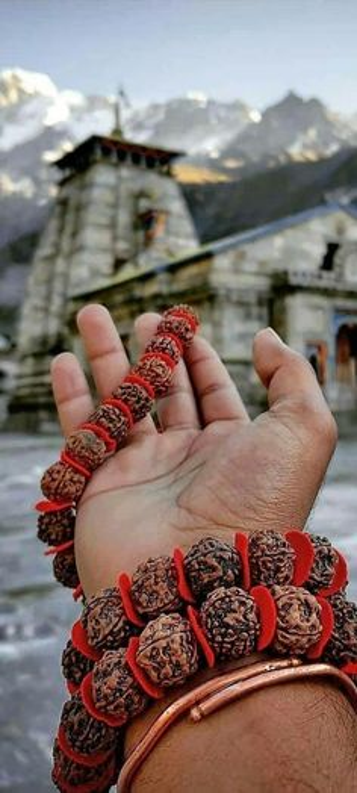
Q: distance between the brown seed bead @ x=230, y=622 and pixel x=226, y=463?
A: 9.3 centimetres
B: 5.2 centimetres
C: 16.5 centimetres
A

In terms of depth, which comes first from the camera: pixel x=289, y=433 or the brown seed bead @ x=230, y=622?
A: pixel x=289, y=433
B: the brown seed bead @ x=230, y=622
B

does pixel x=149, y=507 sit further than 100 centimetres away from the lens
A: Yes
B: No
B

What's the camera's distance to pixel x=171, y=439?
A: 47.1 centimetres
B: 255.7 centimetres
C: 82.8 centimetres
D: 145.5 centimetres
A

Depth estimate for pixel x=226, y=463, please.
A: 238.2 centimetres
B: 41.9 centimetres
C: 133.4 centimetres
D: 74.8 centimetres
B

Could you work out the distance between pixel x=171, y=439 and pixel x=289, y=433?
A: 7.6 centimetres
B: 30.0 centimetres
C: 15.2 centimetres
A

